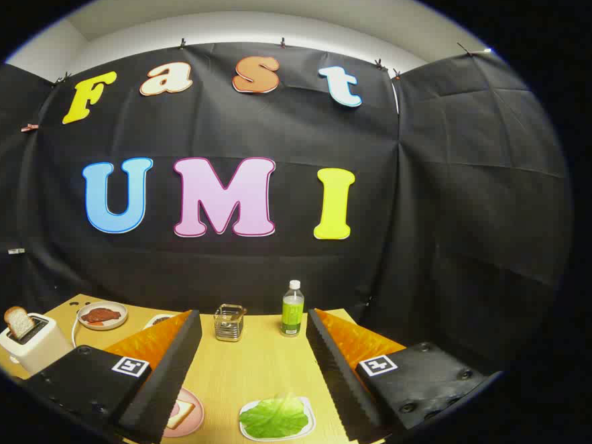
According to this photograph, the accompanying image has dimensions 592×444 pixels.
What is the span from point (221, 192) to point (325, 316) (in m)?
0.696

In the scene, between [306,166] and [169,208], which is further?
[306,166]

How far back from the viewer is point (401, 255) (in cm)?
92.3

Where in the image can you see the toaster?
(42,345)

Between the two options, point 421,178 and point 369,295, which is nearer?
point 421,178

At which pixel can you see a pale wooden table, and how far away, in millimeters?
(253, 375), 404 millimeters

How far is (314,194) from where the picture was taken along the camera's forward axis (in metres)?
0.847

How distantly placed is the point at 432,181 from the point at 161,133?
114.6 centimetres

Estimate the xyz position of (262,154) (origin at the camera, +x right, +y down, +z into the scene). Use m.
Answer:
(-0.118, -0.289, 0.777)

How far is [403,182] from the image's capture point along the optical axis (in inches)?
37.75

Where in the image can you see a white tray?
(308, 429)

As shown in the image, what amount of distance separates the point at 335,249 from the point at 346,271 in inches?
5.53

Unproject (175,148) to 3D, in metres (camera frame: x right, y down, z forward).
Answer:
(-0.432, -0.318, 0.683)

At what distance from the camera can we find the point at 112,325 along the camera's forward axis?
0.450 meters

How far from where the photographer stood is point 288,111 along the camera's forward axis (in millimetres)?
802

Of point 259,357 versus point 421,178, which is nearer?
point 259,357

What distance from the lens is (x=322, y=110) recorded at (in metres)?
0.848

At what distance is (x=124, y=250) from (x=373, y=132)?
1.240 m

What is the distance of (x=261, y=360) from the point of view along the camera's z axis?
47.7 centimetres

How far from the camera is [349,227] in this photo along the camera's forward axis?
0.913 metres
